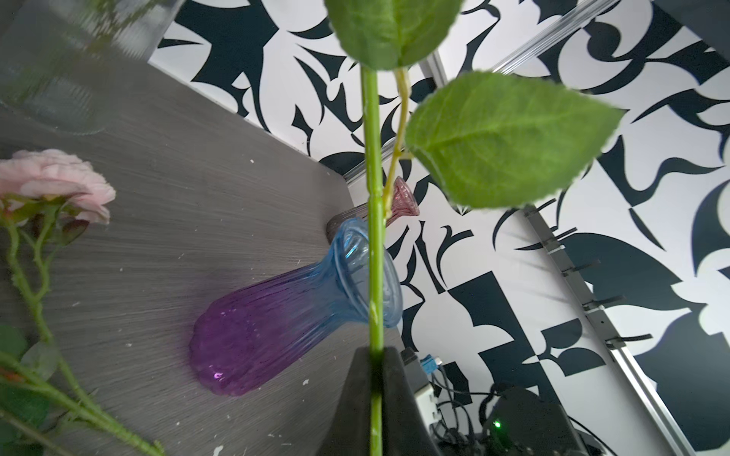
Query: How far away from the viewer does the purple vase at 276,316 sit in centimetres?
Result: around 24.7cm
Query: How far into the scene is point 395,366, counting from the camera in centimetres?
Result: around 8.0cm
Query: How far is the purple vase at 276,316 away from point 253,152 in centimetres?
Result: around 39.0cm
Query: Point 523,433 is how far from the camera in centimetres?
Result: around 21.9cm
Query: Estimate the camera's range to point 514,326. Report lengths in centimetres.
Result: around 65.2cm
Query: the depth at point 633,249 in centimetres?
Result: around 57.9cm
